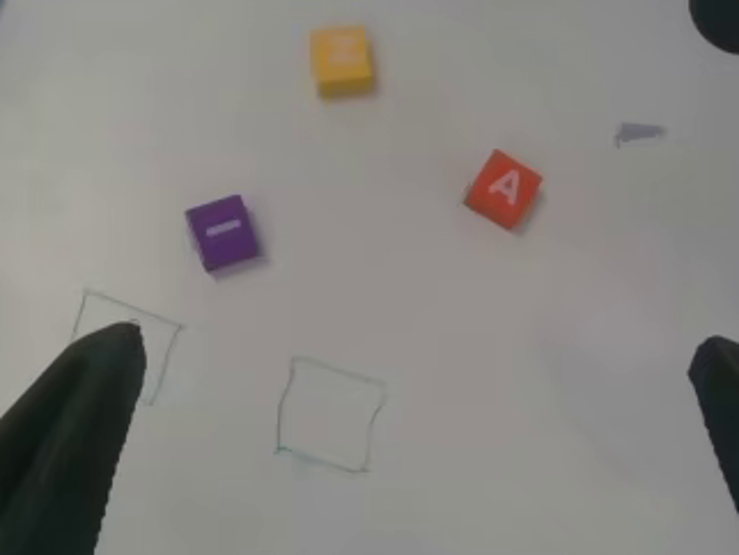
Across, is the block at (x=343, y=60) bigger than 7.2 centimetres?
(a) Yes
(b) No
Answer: b
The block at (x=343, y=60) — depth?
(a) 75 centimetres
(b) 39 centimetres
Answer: b
